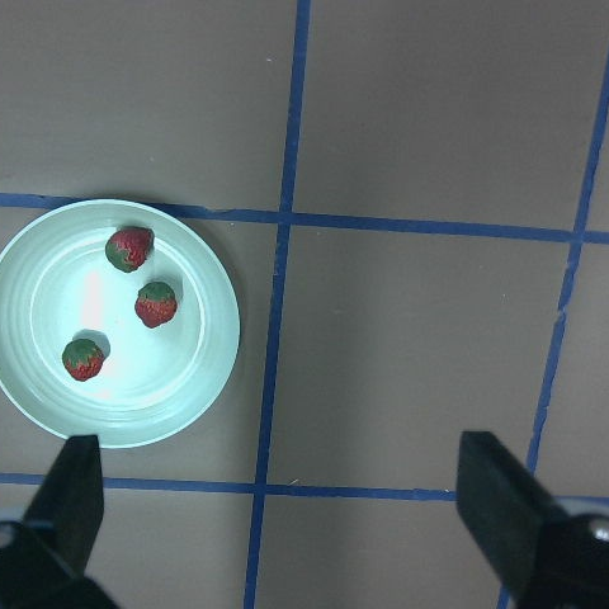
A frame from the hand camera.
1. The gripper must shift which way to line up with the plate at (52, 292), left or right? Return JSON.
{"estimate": "left"}
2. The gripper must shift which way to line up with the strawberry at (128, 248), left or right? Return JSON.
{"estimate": "left"}
